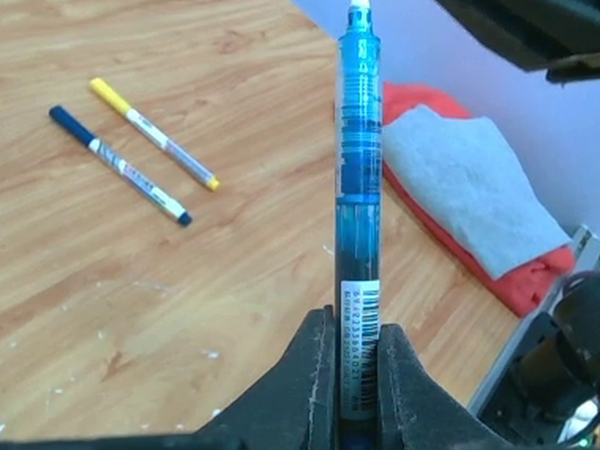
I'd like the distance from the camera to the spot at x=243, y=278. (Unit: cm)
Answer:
That's 49.0 centimeters.
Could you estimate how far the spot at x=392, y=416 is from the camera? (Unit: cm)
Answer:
The spot at x=392, y=416 sits about 8.6 centimeters away.
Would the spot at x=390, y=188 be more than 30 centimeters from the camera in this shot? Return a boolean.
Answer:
True
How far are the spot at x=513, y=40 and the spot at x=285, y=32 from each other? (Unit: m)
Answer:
Looks like 0.597 meters.
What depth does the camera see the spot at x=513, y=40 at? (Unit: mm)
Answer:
I'd estimate 194 millimeters.
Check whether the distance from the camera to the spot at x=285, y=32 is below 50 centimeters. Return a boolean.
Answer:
False
